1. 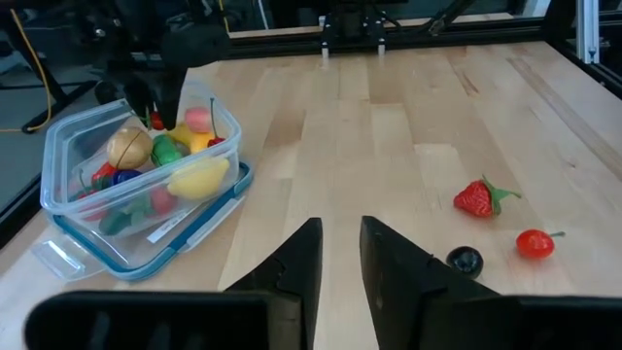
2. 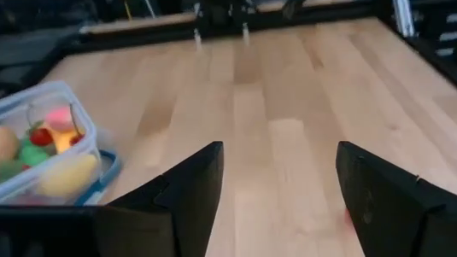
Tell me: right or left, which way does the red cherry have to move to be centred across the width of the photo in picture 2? right
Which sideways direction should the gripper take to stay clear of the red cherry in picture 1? left
